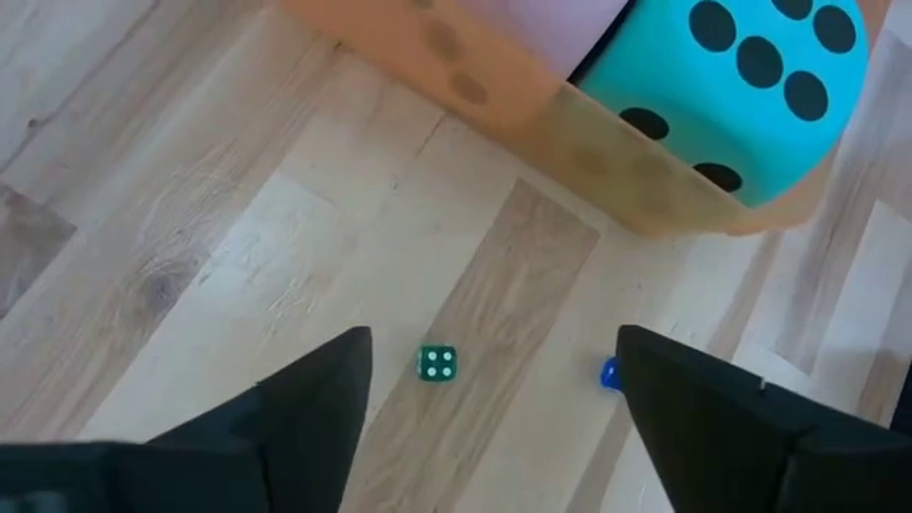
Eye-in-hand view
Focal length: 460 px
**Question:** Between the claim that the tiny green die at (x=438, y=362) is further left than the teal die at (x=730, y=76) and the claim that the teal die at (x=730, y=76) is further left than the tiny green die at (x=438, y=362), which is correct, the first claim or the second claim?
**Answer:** the first claim

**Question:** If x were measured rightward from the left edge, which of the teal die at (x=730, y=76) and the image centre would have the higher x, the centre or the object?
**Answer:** the object

